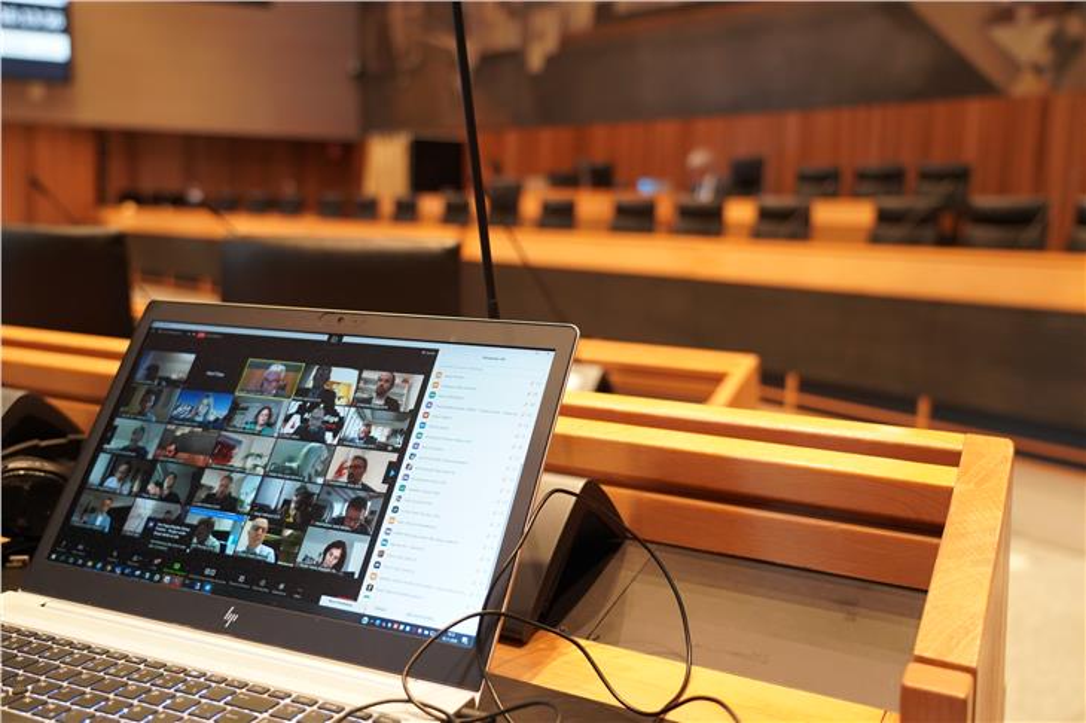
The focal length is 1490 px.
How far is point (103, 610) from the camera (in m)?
2.635
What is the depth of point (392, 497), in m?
2.576
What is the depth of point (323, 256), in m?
3.295
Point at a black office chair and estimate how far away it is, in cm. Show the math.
Location: (344, 274)
Opposite edges: (222, 268), (457, 277)
Size in the image = sqrt((457 - 222)^2 + (277 - 268)^2) = 235 px
True size ≈ 52.0 cm
Distance = focal length * true size / size in the image = 1490 * 52.0 / 235 = 329.7 cm
